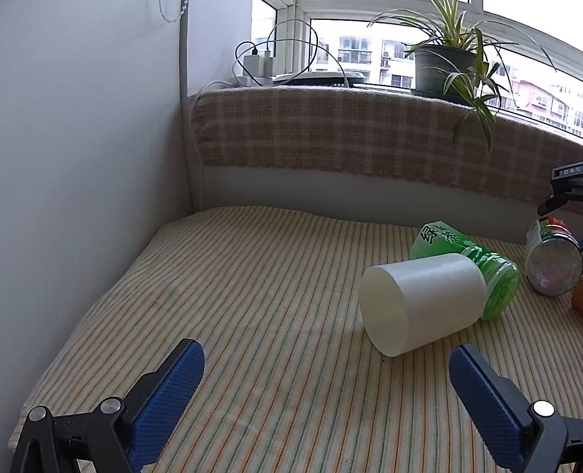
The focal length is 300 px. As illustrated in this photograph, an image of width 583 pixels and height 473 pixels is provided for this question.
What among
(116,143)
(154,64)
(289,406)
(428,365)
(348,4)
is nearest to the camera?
(289,406)

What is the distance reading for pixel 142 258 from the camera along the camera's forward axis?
1.159ft

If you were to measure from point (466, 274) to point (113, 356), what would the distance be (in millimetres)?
304

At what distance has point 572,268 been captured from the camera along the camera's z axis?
9.10 inches

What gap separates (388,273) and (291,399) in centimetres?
11.2

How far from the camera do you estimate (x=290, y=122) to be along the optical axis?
0.433 metres

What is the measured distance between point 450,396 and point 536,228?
0.265 metres

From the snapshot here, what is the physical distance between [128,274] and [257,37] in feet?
2.779

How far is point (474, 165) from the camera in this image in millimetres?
385

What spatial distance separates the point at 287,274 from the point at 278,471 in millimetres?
205

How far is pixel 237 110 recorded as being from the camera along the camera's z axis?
0.443 meters

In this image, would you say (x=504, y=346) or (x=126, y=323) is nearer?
(x=504, y=346)

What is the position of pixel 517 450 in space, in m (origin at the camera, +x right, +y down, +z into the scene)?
(0.056, 0.054, 0.044)

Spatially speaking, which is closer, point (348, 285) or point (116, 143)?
point (348, 285)

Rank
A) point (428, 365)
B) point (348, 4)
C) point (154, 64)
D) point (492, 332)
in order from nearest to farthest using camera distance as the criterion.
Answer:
point (428, 365) → point (492, 332) → point (154, 64) → point (348, 4)

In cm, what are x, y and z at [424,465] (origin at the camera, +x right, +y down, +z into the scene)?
(7.9, 14.2, 13.2)

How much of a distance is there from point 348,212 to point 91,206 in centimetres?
37.3

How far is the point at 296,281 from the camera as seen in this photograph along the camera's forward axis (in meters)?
0.306

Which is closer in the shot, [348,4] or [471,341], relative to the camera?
[471,341]

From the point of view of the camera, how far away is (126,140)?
34.5 cm

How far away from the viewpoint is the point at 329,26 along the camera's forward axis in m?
0.970

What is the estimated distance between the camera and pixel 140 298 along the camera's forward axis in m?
0.278

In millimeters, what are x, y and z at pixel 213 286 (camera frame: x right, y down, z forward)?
(-81, 50, 298)
